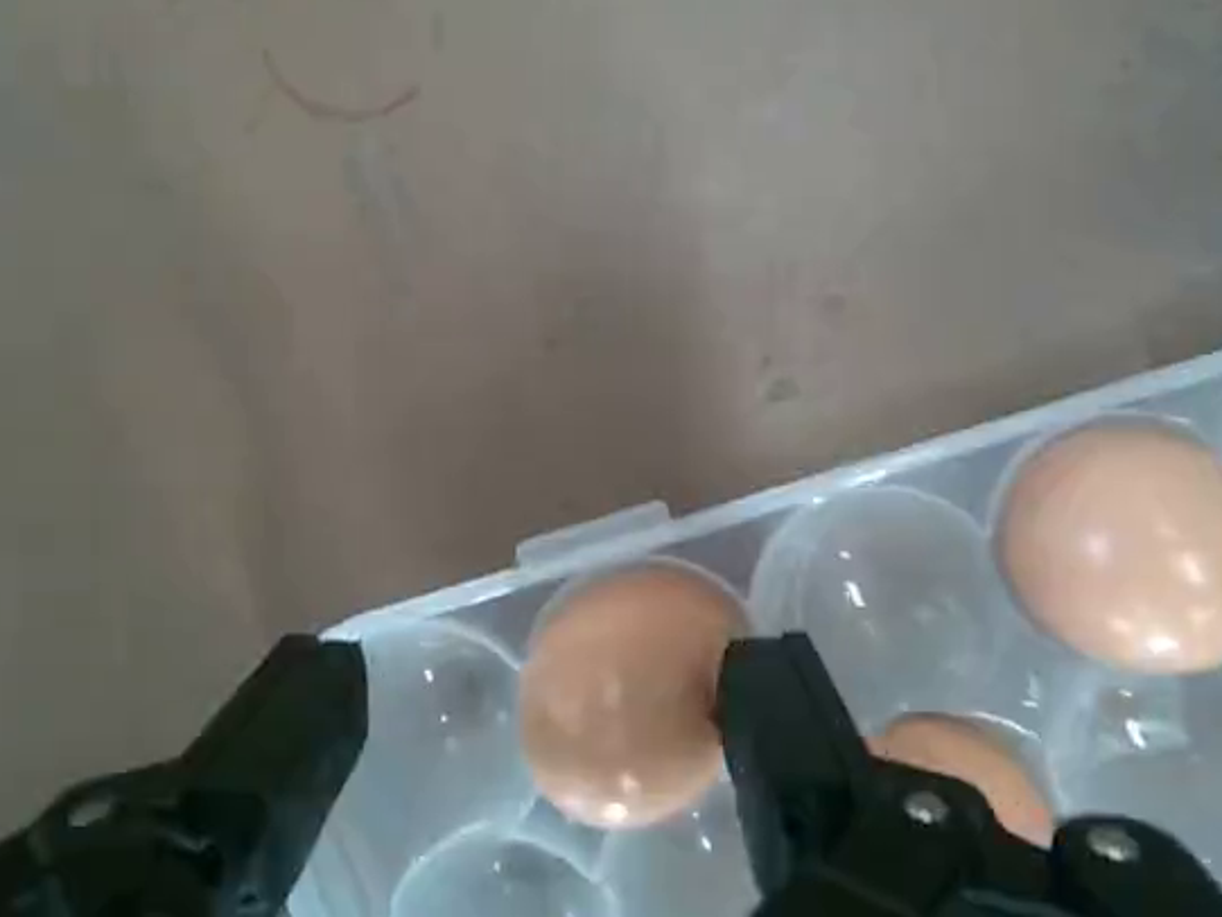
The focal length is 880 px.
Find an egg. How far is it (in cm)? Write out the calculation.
Position in the image: (1141, 554)
Endpoints: (1090, 656), (1196, 444)
Span in the image = √((1196 - 1090)² + (656 - 444)²) = 237 px
Physical span ≈ 4.2 cm
Depth = focal length × physical span / span in the image = 880 × 4.2 / 237 = 15.6 cm
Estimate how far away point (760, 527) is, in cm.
17.0
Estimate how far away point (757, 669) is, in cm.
12.5
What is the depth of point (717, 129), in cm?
19.2
